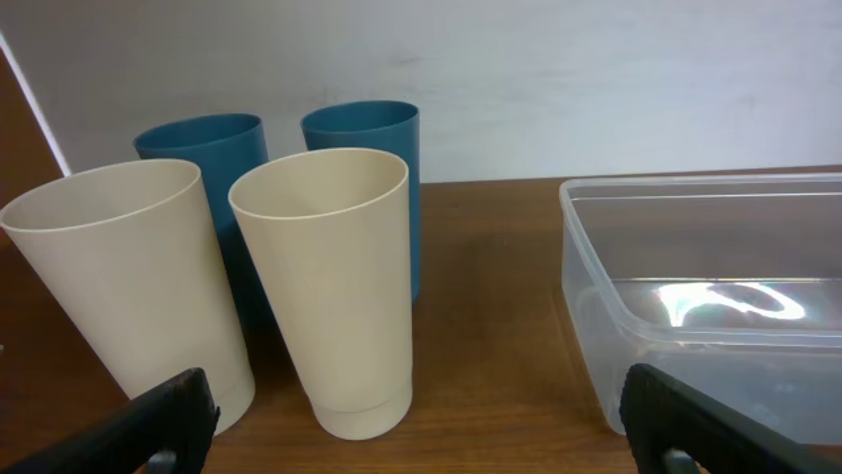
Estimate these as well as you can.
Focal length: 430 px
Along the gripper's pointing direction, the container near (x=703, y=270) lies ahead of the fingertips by 26 cm.
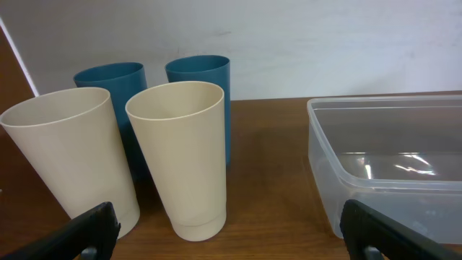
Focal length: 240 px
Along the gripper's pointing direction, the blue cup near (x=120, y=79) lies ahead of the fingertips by 21 cm.
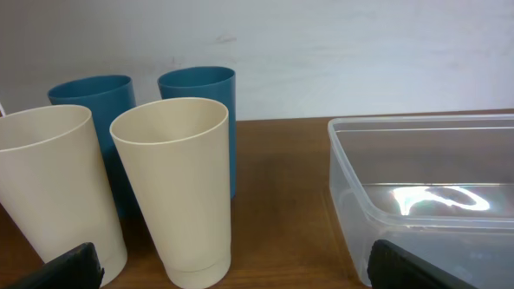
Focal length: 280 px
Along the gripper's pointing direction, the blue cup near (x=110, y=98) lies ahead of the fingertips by 21 cm.
